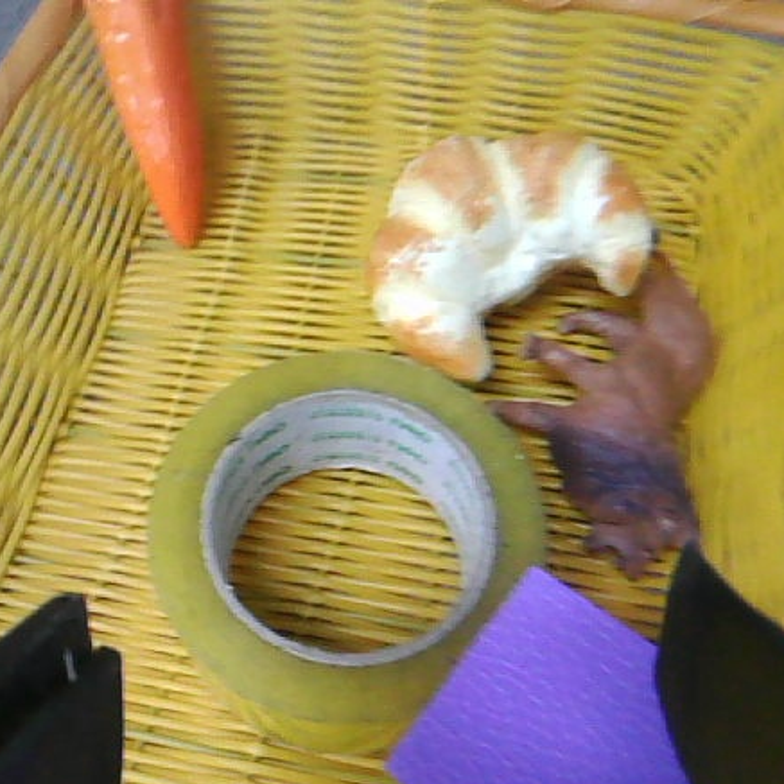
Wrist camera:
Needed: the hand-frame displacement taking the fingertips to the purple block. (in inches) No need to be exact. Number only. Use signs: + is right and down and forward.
+1, +3, +2
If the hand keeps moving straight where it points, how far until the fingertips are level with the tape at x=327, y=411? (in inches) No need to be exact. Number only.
6
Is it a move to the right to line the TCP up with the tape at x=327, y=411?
no
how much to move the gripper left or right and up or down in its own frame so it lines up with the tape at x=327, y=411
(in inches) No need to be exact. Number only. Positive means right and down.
-1, +1
